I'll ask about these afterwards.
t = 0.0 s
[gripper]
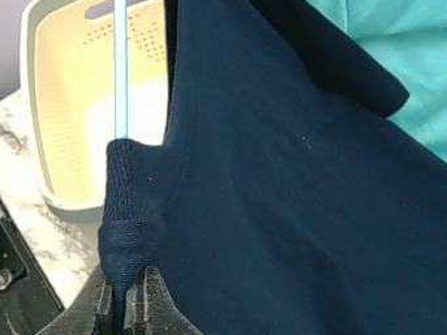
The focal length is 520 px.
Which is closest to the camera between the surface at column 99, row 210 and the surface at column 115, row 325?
The surface at column 115, row 325.
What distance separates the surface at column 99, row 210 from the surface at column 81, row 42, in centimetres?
Approximately 36.8 centimeters.
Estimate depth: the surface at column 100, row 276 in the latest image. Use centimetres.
Approximately 12.3 centimeters.
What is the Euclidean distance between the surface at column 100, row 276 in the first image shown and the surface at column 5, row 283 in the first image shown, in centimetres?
Approximately 56.7 centimeters.
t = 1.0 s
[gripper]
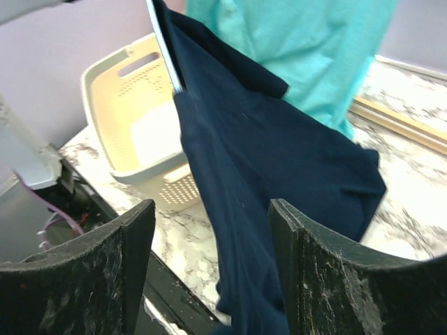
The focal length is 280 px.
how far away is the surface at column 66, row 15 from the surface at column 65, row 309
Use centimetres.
Approximately 84.4 centimeters.
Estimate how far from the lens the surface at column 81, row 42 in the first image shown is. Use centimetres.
Approximately 72.6 centimeters.
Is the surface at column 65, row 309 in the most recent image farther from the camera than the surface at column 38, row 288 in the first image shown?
No.
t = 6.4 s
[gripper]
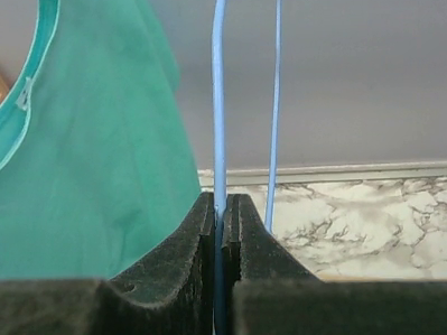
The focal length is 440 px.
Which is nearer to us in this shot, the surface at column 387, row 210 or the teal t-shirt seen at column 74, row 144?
The teal t-shirt seen at column 74, row 144.
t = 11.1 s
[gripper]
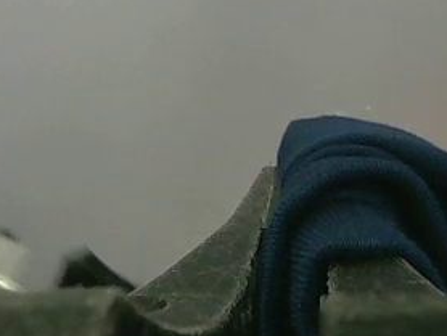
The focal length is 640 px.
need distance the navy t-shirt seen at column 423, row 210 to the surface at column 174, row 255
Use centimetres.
Approximately 68.8 centimeters.
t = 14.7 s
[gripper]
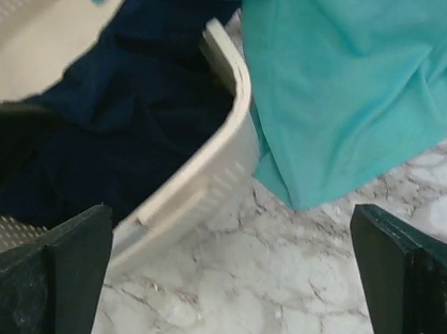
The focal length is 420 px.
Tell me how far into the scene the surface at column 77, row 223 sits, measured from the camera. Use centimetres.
Approximately 12.5 centimeters.
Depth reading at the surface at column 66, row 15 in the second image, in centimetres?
Approximately 69.3 centimeters.
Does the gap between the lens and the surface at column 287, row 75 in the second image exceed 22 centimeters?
Yes.
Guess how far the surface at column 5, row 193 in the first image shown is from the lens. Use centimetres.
Approximately 71.8 centimeters.
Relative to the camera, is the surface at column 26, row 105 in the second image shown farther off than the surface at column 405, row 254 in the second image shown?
Yes.
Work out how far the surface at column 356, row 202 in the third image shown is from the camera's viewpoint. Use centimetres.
Approximately 70.5 centimeters.
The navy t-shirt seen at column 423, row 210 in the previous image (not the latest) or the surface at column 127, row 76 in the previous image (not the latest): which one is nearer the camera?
The navy t-shirt seen at column 423, row 210 in the previous image (not the latest).
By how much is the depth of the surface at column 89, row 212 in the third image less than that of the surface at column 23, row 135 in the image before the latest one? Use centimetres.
24.9 centimeters.
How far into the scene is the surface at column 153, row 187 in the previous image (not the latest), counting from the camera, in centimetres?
Approximately 73.8 centimeters.
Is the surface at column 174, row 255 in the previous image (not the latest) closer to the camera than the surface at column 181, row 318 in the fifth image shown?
No.
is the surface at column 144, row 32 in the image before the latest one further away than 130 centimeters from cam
No.
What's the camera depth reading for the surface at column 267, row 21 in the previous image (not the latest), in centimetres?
Approximately 63.0 centimeters.
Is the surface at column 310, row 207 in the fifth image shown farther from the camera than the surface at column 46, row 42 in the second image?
No.
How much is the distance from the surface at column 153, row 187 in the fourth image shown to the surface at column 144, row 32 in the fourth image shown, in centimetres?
Approximately 18.7 centimeters.
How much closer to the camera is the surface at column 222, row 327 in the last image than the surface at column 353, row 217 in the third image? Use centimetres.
25.1 centimeters.
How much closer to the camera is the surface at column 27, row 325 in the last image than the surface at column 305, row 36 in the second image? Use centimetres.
39.1 centimeters.
